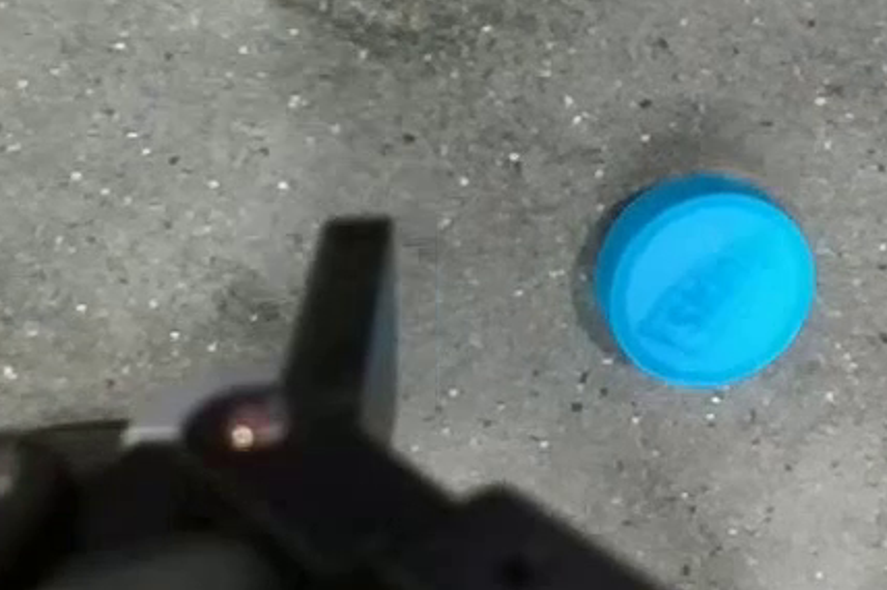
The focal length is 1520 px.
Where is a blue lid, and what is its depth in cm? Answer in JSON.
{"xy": [707, 280], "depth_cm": 51.6}
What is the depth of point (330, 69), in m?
0.486
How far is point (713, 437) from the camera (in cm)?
55.9
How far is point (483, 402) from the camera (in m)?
0.535
